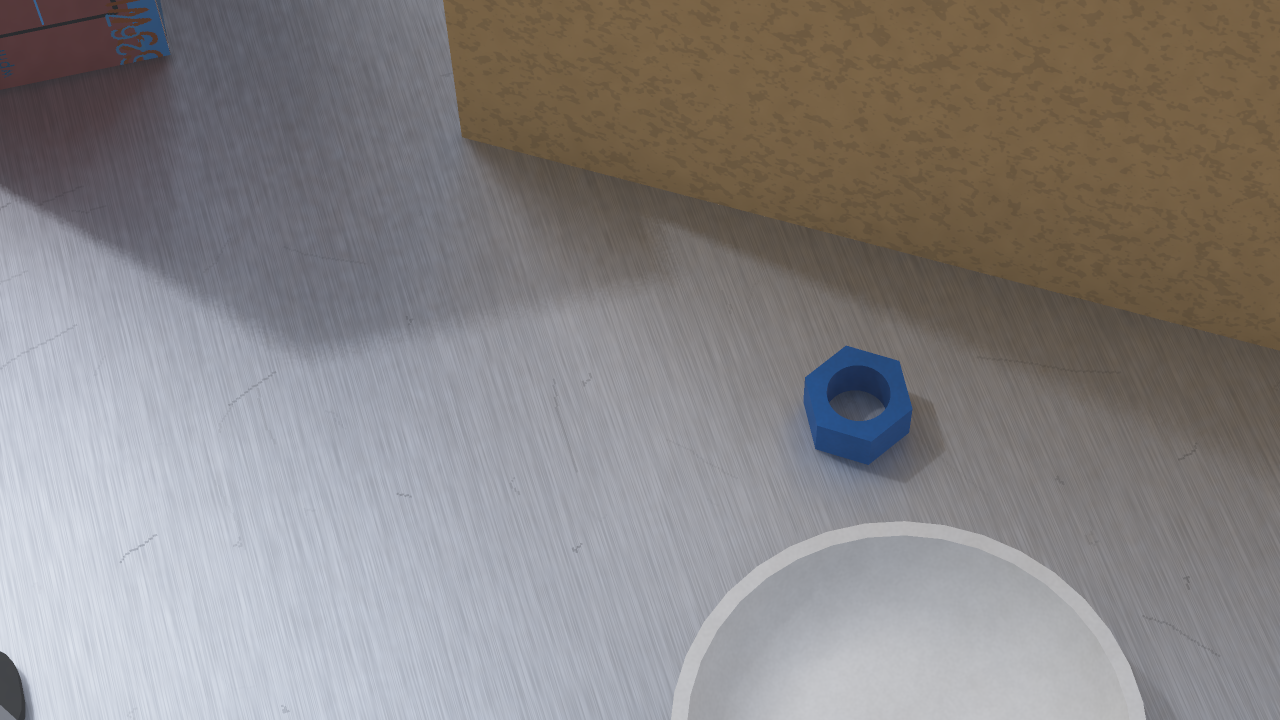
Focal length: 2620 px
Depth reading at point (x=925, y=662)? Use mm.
497 millimetres
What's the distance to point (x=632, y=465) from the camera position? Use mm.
523 millimetres
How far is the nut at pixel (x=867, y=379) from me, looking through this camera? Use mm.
526 millimetres
